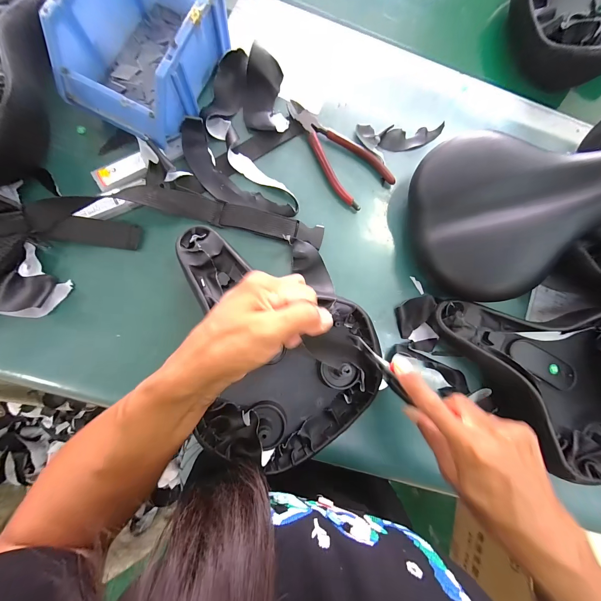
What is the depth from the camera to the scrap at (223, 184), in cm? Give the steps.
Edge pixels: (182, 120), (292, 217)
Actual size parallel to the image plane ≈ 16.9 cm
Size in pixels = sqrt((292 - 182)^2 + (217 - 120)^2) = 147 px
Focal length ≈ 270 px
Depth = focal length * actual size / size in pixels = 270 * 16.9 / 147 = 31.0 cm
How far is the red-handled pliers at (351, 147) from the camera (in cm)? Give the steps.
Edge pixels: (288, 110), (360, 207)
Actual size parallel to the image plane ≈ 15.1 cm
Size in pixels = sqrt((360 - 288)^2 + (207 - 110)^2) = 121 px
Depth = focal length * actual size / size in pixels = 270 * 15.1 / 121 = 33.7 cm
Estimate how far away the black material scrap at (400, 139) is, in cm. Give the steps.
Edge pixels: (355, 135), (441, 132)
Actual size parallel to the image plane ≈ 11.0 cm
Size in pixels = sqrt((441 - 355)^2 + (135 - 132)^2) = 86 px
Depth = focal length * actual size / size in pixels = 270 * 11.0 / 86 = 34.5 cm
